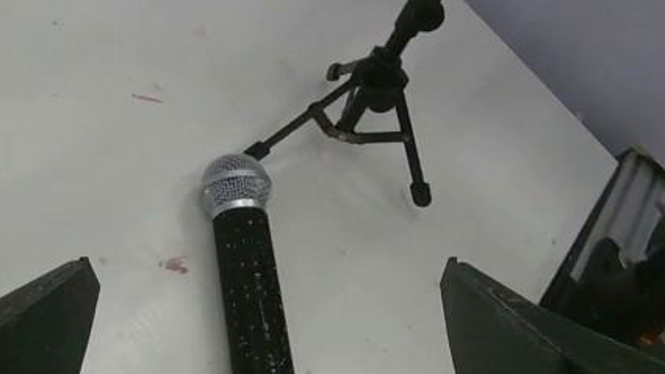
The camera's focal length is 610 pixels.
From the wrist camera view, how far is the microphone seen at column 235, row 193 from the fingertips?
10.8 in
